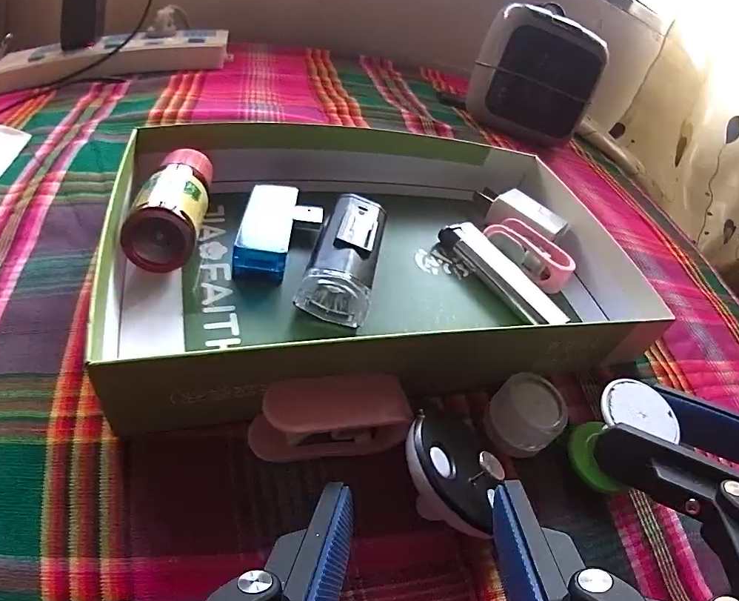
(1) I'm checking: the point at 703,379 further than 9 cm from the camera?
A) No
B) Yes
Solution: B
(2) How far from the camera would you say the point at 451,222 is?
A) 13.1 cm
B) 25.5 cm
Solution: B
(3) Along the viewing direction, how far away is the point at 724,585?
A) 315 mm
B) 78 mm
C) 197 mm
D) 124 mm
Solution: D
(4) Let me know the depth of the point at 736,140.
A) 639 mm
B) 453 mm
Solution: B
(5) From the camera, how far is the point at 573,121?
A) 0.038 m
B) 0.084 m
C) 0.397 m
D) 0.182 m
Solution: C
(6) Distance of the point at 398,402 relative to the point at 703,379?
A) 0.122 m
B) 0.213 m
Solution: B
